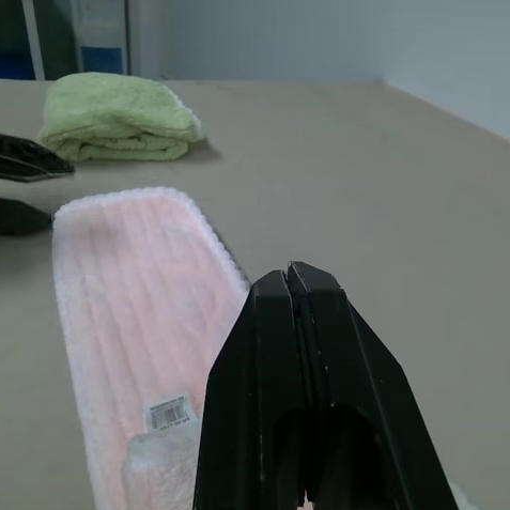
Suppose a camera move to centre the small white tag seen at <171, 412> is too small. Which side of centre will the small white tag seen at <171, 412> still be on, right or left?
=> left
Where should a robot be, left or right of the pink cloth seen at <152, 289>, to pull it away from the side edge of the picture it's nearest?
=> right
